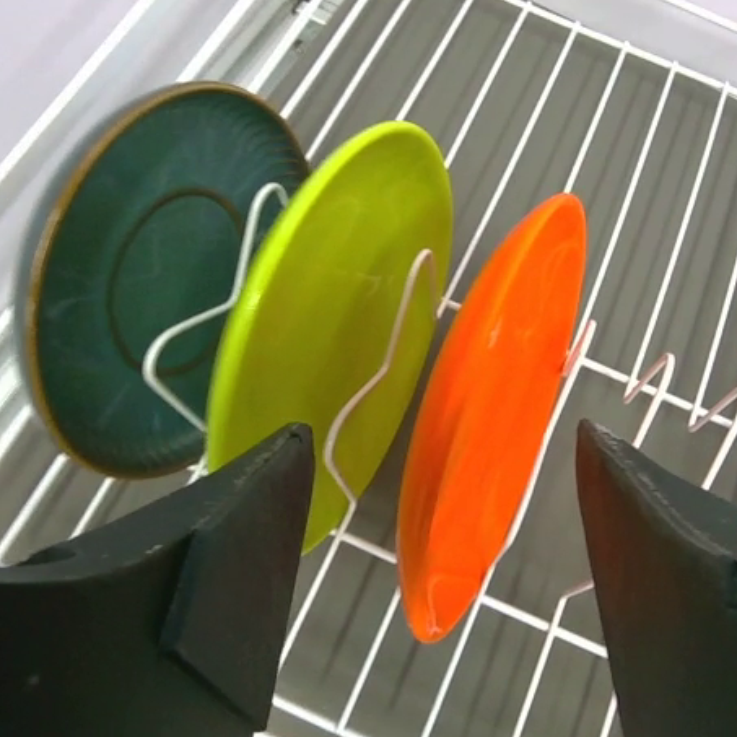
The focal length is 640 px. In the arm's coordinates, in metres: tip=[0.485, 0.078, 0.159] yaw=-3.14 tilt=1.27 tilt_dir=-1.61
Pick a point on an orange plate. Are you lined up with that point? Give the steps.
Orange plate: pixel (488, 399)
Spot straight below the gripper: (440, 440)
Error right in the picture ≈ 0.016 m
Error up in the picture ≈ 0.016 m
Picture right, in the arm's axes = (cos(yaw), sin(yaw)) = (cos(-3.14), sin(-3.14)) = (-1.000, -0.002)
Picture up, in the arm's axes = (-sin(yaw), cos(yaw)) = (0.002, -1.000)
Move = error right × picture right + error up × picture up = 0.016 × (-1.000, -0.002) + 0.016 × (0.002, -1.000) = (-0.016, -0.016) m
New position = tip + move = (0.485, 0.078) + (-0.016, -0.016) = (0.469, 0.062) m
Length of the move = √((-0.016)² + (-0.016)²) = 0.023 m
Lined up (within 0.02 m)? 0.023 ≥ 0.02, so no
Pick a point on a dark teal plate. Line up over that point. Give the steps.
Dark teal plate: pixel (134, 236)
Spot straight below the gripper: (440, 440)
Error right in the picture ≈ -0.092 m
Error up in the picture ≈ 0.070 m
Picture right, in the arm's axes = (cos(yaw), sin(yaw)) = (cos(-3.14), sin(-3.14)) = (-1.000, -0.002)
Picture up, in the arm's axes = (-sin(yaw), cos(yaw)) = (0.002, -1.000)
Move = error right × picture right + error up × picture up = -0.092 × (-1.000, -0.002) + 0.070 × (0.002, -1.000) = (0.092, -0.070) m
New position = tip + move = (0.485, 0.078) + (0.092, -0.070) = (0.577, 0.008) m
Length of the move = √(0.092² + (-0.070)²) = 0.116 m
Lined up before the move (within 0.02 m)? 0.116 ≥ 0.02, so no
